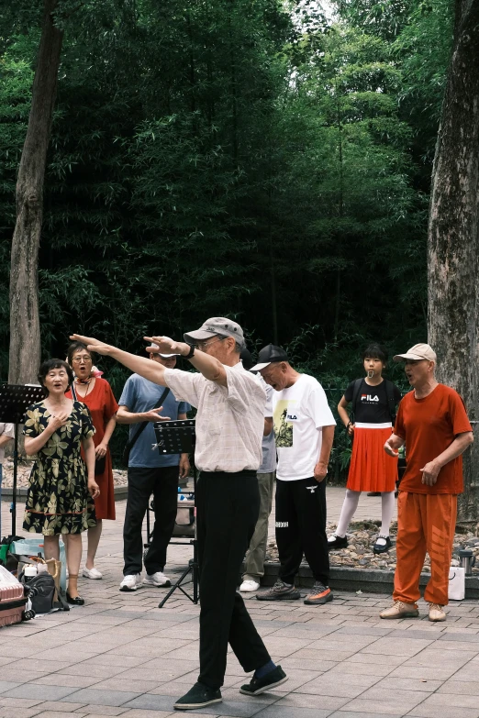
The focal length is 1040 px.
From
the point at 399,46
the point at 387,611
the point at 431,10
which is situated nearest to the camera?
the point at 387,611

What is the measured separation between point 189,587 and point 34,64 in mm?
11115

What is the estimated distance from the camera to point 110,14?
44.1ft

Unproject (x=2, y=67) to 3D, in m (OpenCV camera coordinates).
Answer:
(-3.69, -4.54, 16.25)

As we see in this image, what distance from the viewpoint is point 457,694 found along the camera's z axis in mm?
4828

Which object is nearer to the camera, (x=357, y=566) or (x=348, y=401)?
(x=357, y=566)

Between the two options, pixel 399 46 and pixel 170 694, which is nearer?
pixel 170 694

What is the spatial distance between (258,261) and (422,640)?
11.6 meters

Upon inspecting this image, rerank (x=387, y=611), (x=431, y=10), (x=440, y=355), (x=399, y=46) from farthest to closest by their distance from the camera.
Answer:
1. (x=399, y=46)
2. (x=431, y=10)
3. (x=440, y=355)
4. (x=387, y=611)

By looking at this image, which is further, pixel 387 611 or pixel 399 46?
pixel 399 46

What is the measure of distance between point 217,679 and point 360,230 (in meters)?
12.5

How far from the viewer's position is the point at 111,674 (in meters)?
5.29

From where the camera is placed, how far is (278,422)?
7191mm

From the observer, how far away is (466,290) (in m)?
8.74

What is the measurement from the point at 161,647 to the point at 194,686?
1.14 meters

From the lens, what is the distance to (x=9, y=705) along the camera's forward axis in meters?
4.71

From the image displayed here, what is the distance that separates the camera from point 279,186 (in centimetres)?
1642

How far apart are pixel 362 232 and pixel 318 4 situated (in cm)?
393

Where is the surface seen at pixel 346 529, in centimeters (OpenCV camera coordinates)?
(88, 140, 855)

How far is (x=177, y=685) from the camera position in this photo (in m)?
5.07

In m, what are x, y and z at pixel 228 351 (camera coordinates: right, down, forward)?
(-0.05, -0.03, 4.78)

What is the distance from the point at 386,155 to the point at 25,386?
10.8 meters

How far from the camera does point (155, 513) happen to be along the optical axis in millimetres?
7754
